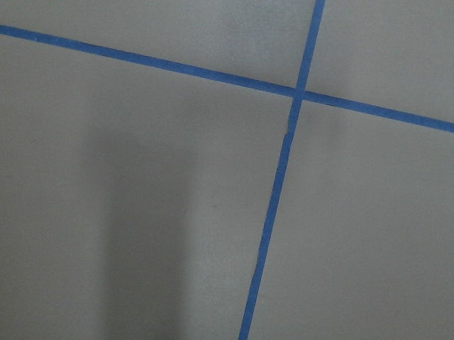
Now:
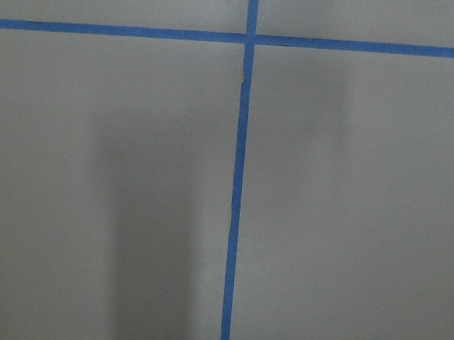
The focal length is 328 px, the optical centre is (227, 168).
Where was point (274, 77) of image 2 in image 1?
[317, 133]
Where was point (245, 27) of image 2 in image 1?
[295, 82]
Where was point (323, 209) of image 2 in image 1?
[345, 265]
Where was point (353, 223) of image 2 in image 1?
[371, 281]
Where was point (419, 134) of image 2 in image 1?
[443, 206]
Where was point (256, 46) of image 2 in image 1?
[303, 101]
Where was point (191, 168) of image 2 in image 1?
[223, 209]
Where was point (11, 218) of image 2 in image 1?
[35, 234]
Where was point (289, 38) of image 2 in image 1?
[336, 99]
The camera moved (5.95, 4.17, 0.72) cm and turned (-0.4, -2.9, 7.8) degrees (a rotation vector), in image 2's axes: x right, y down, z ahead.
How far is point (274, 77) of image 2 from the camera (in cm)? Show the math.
In image 1: (317, 133)
Lens distortion: small
Corrected for the turn = (317, 133) rotated by (0.4, 2.9, -7.8) degrees = (329, 117)
Disparity in x = 329 − 274 = 55 px
Pixels from centre = 329 − 227 = 102 px
Depth = (focal length × move right − pixels from centre × move ahead) ÷ disparity = (328 × 5.95 − 102 × 0.72) ÷ 55 = (1951.6 − 73.44) ÷ 55 = 1878.16 ÷ 55 = 34.1 cm
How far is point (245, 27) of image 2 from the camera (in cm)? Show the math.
In image 1: (295, 82)
Lens distortion: small
Corrected for the turn = (295, 82) rotated by (0.4, 2.9, -7.8) degrees = (300, 69)
Disparity in x = 300 − 245 = 55 px
Pixels from centre = 300 − 227 = 73 px
Depth = (focal length × move right − pixels from centre × move ahead) ÷ disparity = (328 × 5.95 − 73 × 0.72) ÷ 55 = (1951.6 − 52.56) ÷ 55 = 1899.04 ÷ 55 = 34.5 cm
